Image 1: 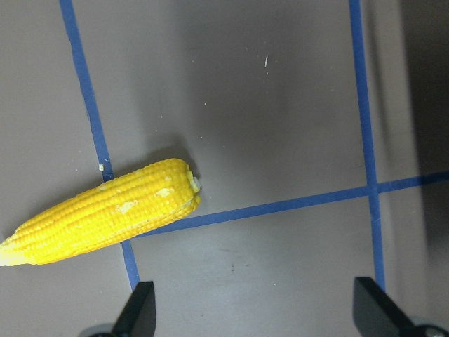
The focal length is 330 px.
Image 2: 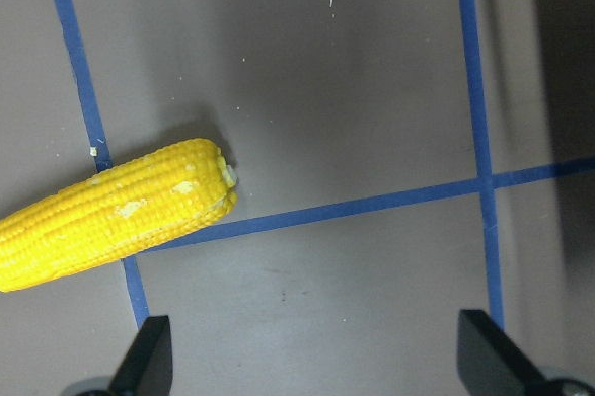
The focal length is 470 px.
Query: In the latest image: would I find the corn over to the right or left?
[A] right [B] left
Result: [B] left
